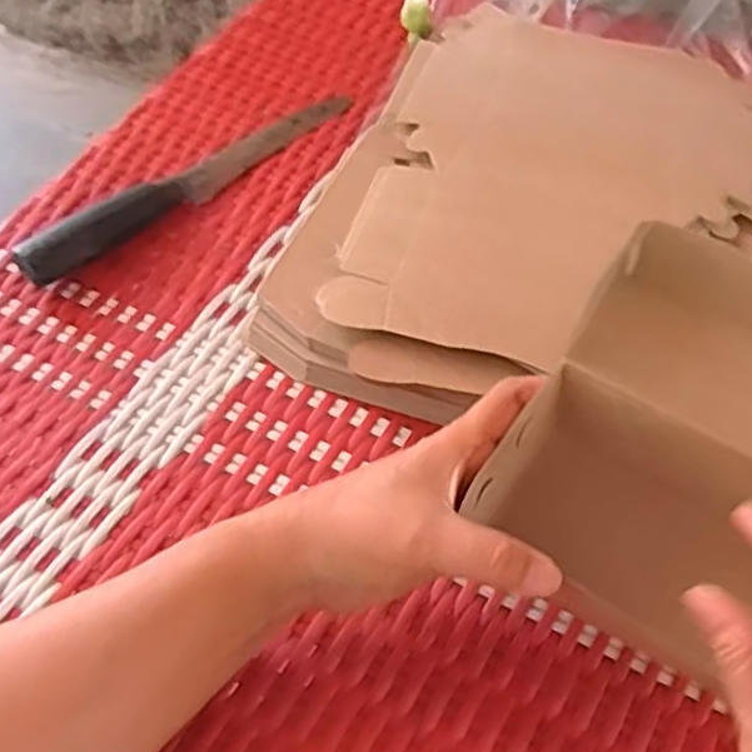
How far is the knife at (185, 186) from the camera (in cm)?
51.4
